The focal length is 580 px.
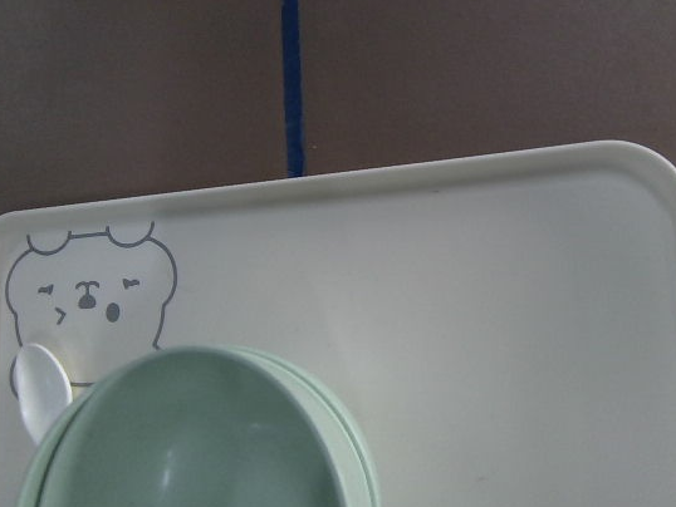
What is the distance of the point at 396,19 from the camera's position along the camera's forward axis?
297mm

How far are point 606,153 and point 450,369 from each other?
0.120 m

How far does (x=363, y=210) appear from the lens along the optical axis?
0.288 meters

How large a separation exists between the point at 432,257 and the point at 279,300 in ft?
0.263

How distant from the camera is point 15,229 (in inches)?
13.53

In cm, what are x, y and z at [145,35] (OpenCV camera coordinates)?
(-11.3, -12.8, 34.0)

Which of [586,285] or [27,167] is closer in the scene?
[586,285]

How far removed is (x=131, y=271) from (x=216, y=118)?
0.316ft

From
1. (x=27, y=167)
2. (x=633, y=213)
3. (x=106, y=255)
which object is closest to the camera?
(x=633, y=213)

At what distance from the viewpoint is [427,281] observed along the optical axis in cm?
27.5

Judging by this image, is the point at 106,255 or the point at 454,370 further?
the point at 106,255

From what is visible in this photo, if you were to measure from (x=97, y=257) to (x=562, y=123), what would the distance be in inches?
10.02

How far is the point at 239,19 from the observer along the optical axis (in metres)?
0.323

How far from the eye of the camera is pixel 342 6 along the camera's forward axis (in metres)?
0.306

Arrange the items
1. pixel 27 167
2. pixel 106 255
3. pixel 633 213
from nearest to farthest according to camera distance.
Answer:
pixel 633 213 → pixel 106 255 → pixel 27 167

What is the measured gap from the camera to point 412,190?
28.2 centimetres

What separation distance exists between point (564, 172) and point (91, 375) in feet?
0.871

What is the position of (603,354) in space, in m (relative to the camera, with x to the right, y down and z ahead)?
(0.115, 0.044, 0.251)

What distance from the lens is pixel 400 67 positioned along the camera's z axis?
29.3cm

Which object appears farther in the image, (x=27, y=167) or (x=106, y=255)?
(x=27, y=167)

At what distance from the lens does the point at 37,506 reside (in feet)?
0.779

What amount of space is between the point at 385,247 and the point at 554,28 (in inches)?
5.23

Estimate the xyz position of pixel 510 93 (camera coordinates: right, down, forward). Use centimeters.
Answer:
(8.3, -7.7, 27.6)
